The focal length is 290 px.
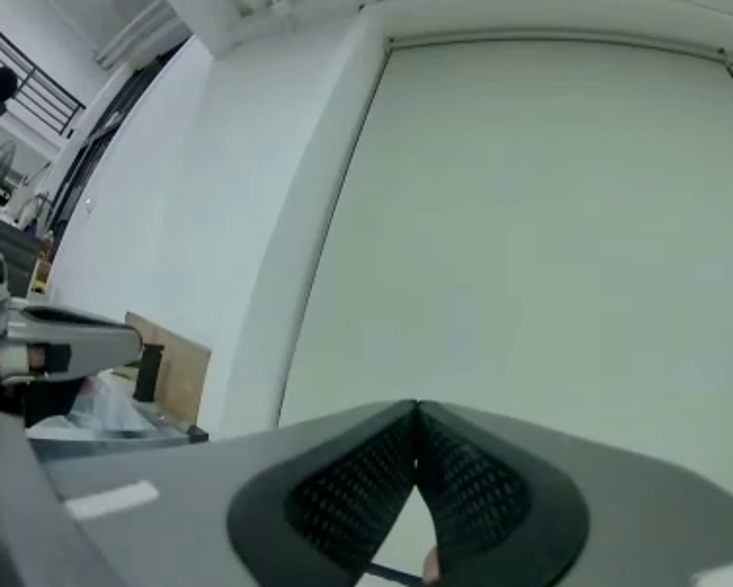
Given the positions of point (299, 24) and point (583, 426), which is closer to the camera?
point (583, 426)

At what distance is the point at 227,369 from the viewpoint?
0.764 meters

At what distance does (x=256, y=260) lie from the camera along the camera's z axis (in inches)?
32.71

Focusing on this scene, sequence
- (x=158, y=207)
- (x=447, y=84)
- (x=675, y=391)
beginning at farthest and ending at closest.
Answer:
(x=158, y=207), (x=447, y=84), (x=675, y=391)

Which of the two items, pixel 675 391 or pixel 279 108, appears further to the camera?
pixel 279 108

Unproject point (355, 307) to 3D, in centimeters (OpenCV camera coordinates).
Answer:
(-3.3, 4.2, 90.1)

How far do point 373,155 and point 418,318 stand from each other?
641 mm

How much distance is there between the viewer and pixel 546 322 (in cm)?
66.8

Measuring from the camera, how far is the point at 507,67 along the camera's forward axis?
901 millimetres

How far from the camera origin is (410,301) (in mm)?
835

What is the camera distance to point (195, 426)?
72.9cm

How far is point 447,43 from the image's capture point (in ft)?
3.480

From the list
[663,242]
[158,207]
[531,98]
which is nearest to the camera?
[663,242]

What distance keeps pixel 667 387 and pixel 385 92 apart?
1454mm

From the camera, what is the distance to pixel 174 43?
3486mm

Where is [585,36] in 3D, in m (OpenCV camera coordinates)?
(0.914, -1.112, 0.765)

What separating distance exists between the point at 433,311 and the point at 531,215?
40.0 centimetres

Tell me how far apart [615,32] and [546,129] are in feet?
2.467

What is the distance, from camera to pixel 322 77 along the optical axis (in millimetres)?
1001

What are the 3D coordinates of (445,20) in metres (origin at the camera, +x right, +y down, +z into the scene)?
(0.321, -1.265, 0.997)

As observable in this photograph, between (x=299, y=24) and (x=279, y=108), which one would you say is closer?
(x=279, y=108)

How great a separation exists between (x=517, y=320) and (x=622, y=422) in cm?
37.7

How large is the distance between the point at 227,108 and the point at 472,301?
1415 millimetres
